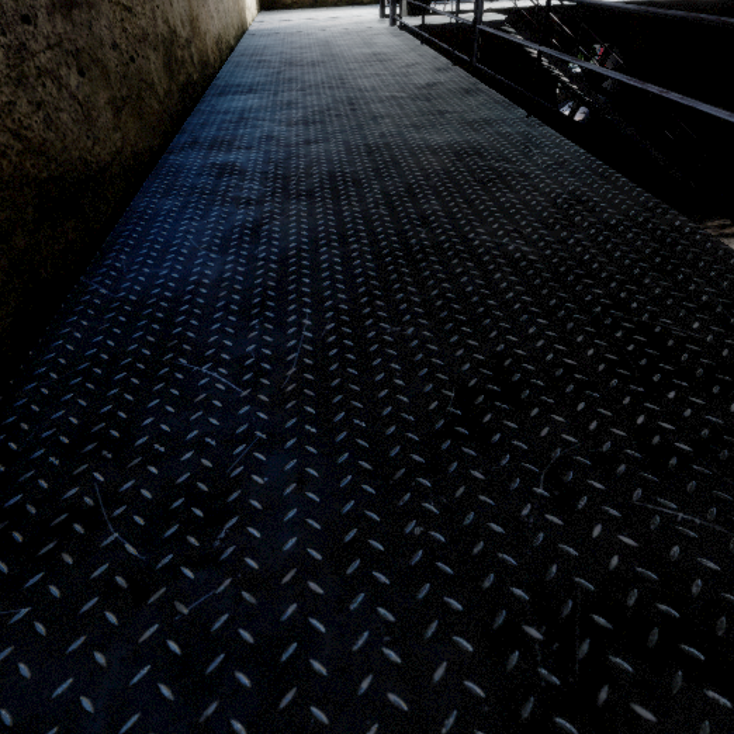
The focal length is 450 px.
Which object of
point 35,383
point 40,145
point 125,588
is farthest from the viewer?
point 40,145

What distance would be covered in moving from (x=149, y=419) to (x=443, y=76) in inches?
175

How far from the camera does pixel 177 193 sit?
2369 millimetres

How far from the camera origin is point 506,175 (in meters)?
2.36

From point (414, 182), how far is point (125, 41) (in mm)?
1760

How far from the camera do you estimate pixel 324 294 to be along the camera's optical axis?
1597 millimetres

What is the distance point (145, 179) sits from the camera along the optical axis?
2.53 meters

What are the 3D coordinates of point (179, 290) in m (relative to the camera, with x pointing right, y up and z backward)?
(-0.69, 0.28, -1.66)

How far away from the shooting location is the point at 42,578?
0.90 m

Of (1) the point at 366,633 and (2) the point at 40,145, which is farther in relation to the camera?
(2) the point at 40,145

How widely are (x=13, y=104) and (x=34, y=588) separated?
1.51 meters

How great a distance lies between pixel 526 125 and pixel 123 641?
339cm

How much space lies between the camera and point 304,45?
6.19 m

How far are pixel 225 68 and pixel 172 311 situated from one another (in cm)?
486

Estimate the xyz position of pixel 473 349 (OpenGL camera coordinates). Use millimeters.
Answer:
(319, 53, -1340)

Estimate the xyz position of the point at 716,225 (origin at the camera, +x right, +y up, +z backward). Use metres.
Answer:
(8.16, 3.30, -10.34)

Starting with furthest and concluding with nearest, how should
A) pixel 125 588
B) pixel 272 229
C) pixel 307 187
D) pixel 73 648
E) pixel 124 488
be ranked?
pixel 307 187 → pixel 272 229 → pixel 124 488 → pixel 125 588 → pixel 73 648

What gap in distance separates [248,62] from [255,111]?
7.91ft

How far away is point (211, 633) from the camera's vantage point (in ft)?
2.65

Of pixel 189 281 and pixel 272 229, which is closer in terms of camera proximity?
pixel 189 281

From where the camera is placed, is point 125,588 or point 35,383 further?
point 35,383

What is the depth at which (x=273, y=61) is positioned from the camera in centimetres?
534

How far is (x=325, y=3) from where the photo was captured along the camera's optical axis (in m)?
10.7
